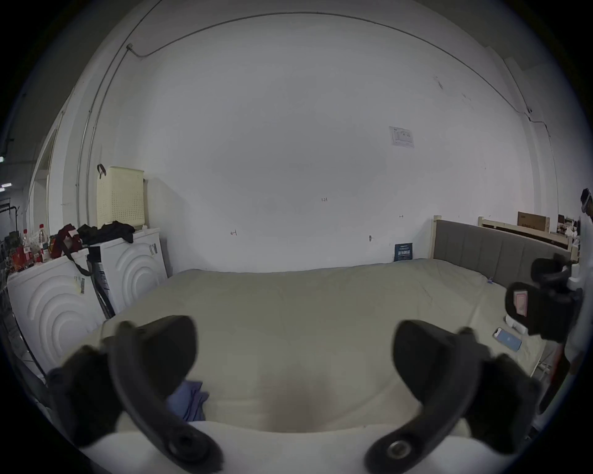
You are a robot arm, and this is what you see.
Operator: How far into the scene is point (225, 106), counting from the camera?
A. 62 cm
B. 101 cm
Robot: B
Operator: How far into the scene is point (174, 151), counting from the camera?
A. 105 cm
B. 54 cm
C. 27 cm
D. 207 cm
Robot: A
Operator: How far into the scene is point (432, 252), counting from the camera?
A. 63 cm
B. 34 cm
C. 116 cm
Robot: C
